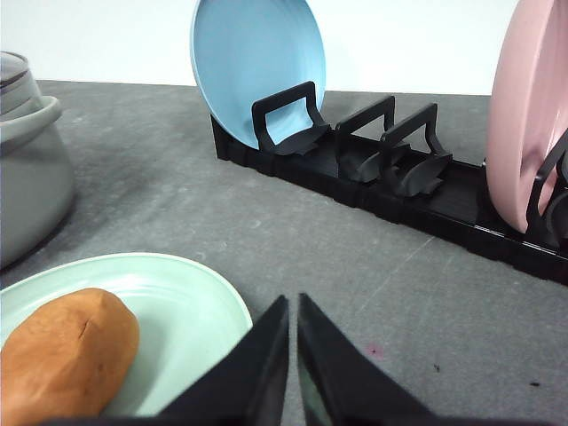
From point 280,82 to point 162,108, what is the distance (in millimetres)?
266

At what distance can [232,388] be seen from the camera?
0.244ft

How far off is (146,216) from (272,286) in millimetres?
164

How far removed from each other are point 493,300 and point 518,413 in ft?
0.279

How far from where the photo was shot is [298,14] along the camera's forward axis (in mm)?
490

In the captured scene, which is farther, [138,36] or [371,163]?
[138,36]

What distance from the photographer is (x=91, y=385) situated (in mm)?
197

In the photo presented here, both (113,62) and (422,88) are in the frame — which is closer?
(422,88)

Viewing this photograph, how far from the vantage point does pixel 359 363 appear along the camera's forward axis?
8.4 cm

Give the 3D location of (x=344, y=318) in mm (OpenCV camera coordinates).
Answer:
(37, 73, 277)

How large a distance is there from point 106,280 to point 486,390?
0.859ft

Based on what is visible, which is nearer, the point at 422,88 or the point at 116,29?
the point at 422,88

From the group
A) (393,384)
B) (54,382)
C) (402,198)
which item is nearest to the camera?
(393,384)

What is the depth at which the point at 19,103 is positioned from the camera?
309mm

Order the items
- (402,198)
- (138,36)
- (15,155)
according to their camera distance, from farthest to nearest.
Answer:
(138,36)
(402,198)
(15,155)

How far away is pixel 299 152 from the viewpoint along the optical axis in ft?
1.560

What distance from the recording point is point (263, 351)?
8.9 cm

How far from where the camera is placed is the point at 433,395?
227mm

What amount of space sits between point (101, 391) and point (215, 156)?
1.129 feet

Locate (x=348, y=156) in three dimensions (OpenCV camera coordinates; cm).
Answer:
(5.6, -5.5, 39.7)

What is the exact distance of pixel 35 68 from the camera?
2.852 ft

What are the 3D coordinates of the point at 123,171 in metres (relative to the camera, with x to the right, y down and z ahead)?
(-0.201, -0.048, 0.482)

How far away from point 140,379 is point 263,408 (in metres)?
0.197
